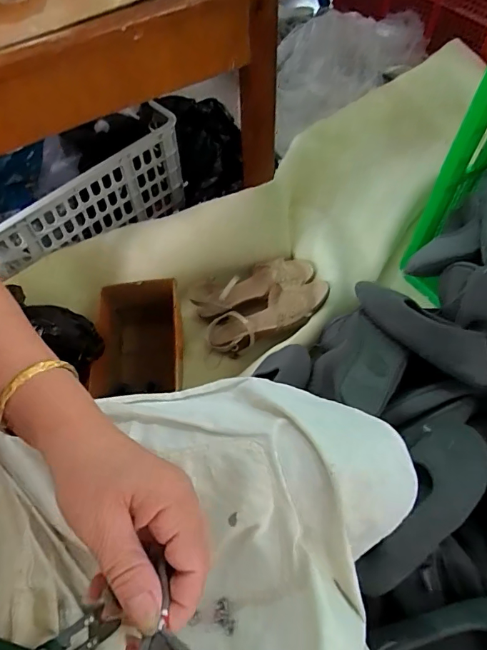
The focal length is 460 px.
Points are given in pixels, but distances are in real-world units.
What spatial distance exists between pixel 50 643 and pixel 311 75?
50.30 inches

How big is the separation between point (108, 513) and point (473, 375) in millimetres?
539

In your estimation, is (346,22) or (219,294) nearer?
(219,294)

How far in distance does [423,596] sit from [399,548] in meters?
0.077

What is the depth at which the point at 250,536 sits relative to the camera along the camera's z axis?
35.6 centimetres

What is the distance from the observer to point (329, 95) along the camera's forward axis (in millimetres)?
1235

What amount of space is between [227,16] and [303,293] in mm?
463

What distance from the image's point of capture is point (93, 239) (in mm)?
892

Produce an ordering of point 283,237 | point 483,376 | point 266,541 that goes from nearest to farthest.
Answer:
point 266,541 < point 483,376 < point 283,237

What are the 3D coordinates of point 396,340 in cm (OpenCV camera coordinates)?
(22.9, 2.3, 70.0)

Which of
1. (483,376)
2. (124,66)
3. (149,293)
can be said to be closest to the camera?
(124,66)

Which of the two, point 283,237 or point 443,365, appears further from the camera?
point 283,237

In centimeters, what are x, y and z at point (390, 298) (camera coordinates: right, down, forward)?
(22.7, -4.1, 72.2)

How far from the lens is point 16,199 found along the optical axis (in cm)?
81.3

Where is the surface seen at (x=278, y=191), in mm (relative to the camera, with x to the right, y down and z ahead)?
(63, -242, 827)

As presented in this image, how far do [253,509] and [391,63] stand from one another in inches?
51.37

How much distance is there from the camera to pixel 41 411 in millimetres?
276

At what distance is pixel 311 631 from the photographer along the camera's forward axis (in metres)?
0.331

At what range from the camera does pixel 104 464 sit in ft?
0.854

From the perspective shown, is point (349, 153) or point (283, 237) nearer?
point (283, 237)

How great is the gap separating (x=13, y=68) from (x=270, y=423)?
0.443m

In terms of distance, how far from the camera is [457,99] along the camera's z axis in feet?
3.732

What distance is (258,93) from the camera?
2.523 feet
